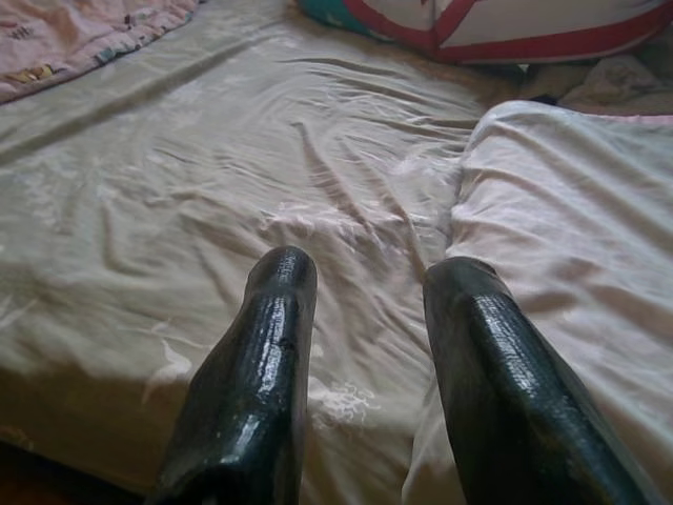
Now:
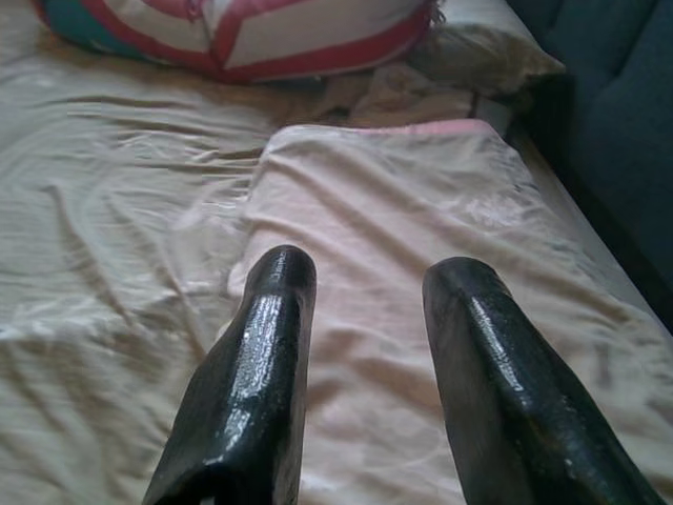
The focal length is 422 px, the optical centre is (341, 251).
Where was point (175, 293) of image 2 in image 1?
[401, 218]
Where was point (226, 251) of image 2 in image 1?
[440, 197]
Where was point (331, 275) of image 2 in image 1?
[562, 222]
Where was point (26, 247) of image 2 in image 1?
[284, 163]
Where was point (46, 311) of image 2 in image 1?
[303, 210]
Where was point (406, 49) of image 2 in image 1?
[640, 43]
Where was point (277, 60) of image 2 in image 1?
[496, 43]
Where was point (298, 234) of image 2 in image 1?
[529, 185]
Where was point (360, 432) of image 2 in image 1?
[597, 338]
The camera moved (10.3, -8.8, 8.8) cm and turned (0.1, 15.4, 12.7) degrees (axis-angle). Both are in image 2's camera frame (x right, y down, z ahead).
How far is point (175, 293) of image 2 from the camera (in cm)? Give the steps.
Same point in image 1: (401, 218)
Lens distortion: small
With the camera's turn undone = (401, 218) rotated by (-0.1, -15.4, -12.7) degrees = (279, 219)
Shift in x = 279 − 175 = 104 px
Pixels from centre = 279 − 341 = -62 px
Depth = (focal length × move right − pixels from centre × move ahead) / shift = (422 × 10.3 − (-62) × 8.8) / 104 = (4346.6 − (-545.6)) / 104 = 4892.2 / 104 = 47.0 cm
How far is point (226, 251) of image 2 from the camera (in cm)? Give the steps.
Same point in image 1: (440, 197)
Lens distortion: small
With the camera's turn undone = (440, 197) rotated by (-0.1, -15.4, -12.7) degrees = (312, 191)
Shift in x = 312 − 226 = 86 px
Pixels from centre = 312 − 341 = -29 px
Depth = (focal length × move right − pixels from centre × move ahead) / shift = (422 × 10.3 − (-29) × 8.8) / 86 = (4346.6 − (-255.2)) / 86 = 4601.8 / 86 = 53.5 cm
